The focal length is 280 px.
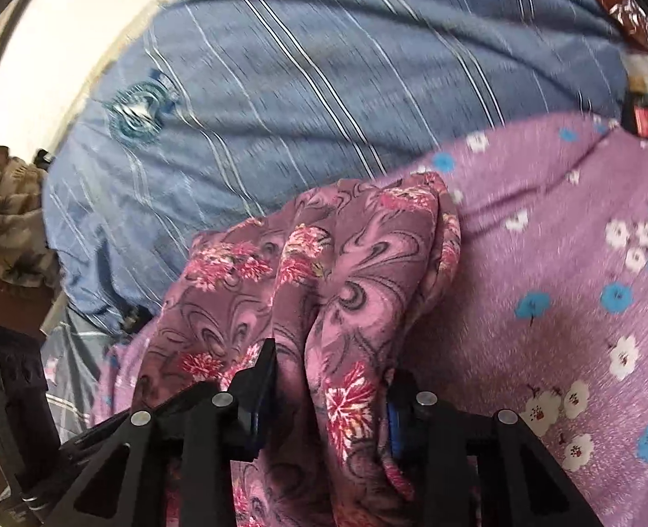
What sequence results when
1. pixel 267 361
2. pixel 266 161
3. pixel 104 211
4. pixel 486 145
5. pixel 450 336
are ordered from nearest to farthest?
pixel 267 361
pixel 450 336
pixel 486 145
pixel 266 161
pixel 104 211

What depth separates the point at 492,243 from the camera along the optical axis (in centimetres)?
17.2

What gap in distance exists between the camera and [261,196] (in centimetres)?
31.7

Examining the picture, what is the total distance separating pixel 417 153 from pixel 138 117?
1.202ft

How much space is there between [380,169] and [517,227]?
0.155 metres

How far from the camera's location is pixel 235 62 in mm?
249

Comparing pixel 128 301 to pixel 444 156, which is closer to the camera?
pixel 444 156

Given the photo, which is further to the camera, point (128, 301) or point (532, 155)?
point (128, 301)

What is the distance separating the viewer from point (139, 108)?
285 millimetres

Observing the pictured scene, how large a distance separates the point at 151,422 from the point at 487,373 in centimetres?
15.2

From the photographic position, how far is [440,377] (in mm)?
139

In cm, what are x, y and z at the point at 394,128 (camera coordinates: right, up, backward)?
(7.1, 13.4, -25.2)

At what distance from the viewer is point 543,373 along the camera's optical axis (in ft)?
0.344

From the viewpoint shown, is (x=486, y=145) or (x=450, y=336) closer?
(x=450, y=336)

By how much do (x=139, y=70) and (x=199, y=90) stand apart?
13.3 centimetres

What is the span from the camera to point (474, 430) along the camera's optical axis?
0.061 metres

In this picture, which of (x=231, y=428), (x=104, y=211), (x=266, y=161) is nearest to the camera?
(x=231, y=428)

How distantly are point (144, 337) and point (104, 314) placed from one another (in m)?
0.186

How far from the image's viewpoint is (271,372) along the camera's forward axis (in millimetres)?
91

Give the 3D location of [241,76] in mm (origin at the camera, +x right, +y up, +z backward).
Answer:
(-91, 212, -256)

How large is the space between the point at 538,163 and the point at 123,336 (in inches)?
26.94

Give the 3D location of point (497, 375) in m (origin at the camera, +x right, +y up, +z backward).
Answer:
(0.093, -0.059, -0.120)

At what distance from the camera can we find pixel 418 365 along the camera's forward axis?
5.92 inches
